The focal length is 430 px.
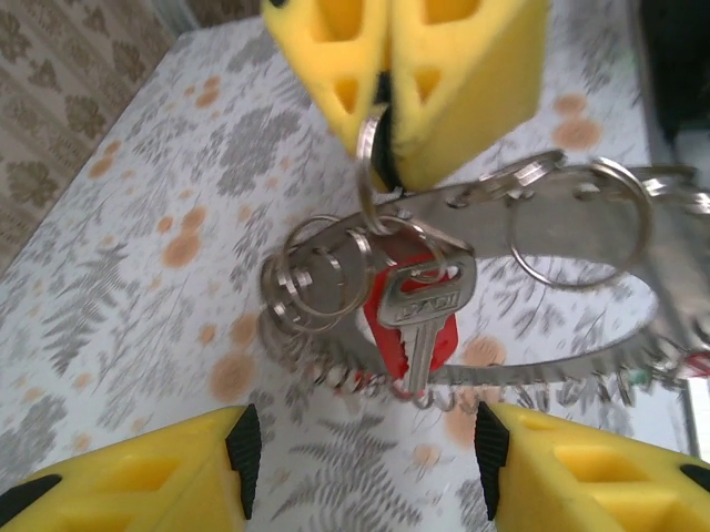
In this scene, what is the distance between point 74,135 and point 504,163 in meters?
0.641

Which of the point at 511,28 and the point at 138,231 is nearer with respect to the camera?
the point at 511,28

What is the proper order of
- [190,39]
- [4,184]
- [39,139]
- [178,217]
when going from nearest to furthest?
[178,217]
[4,184]
[39,139]
[190,39]

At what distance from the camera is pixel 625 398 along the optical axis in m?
0.257

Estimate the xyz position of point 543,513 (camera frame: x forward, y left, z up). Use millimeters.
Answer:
(62, -27, -36)

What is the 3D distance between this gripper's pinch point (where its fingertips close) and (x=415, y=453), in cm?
20.5

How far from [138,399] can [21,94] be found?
499 mm

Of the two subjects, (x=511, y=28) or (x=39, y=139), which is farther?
(x=39, y=139)

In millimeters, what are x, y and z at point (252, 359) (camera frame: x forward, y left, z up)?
(355, 87, -76)

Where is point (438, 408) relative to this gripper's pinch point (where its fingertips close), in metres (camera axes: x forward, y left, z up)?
(0.194, -0.052, -0.060)

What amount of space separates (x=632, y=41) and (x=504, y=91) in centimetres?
45.8

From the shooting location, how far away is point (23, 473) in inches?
14.36

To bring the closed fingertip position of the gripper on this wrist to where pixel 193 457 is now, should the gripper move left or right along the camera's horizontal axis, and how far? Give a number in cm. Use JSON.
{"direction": "left", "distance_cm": 2.8}

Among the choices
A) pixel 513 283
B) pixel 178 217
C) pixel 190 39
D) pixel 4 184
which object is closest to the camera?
pixel 513 283

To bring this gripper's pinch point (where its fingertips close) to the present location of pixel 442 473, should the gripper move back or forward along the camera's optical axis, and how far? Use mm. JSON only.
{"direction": "forward", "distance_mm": 172}

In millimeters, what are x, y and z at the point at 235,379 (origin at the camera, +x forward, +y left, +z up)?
(349, 100, -91)

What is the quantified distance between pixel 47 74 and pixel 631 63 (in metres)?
0.747

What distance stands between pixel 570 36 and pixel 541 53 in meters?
0.467

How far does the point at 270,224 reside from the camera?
1.432ft

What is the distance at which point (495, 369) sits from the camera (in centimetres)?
29.0

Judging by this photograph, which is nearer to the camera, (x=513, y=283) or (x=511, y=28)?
(x=511, y=28)

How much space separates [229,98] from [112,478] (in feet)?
2.038

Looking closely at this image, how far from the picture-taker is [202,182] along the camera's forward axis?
1.687ft

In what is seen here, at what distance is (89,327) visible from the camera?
43.7cm

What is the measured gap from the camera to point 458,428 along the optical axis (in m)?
0.277

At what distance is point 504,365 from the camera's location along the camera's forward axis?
29.0cm

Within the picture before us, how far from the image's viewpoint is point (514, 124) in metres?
0.089
